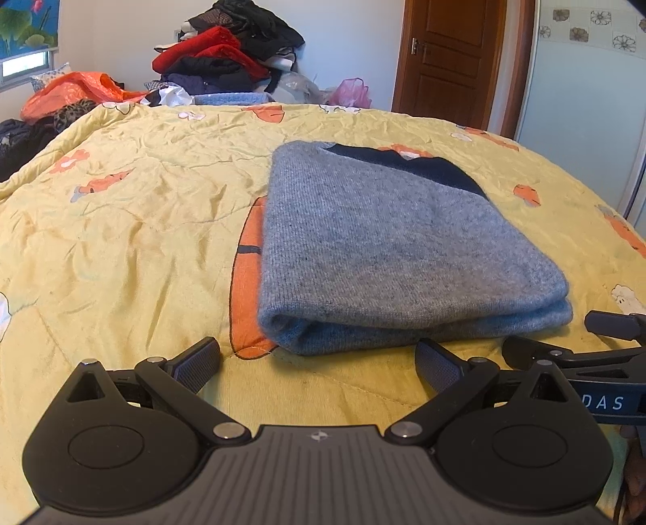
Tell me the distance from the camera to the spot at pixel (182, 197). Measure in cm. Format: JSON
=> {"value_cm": 27.2}
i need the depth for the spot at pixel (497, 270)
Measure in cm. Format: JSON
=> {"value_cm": 17.4}
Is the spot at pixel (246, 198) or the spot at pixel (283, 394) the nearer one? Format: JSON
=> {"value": "spot at pixel (283, 394)"}
